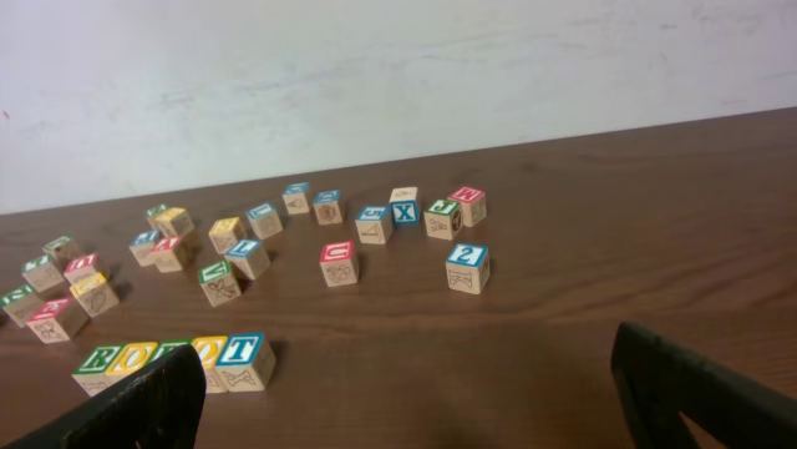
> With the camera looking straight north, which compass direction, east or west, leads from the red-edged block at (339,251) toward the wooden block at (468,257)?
east
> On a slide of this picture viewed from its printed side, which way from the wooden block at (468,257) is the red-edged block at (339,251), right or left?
left
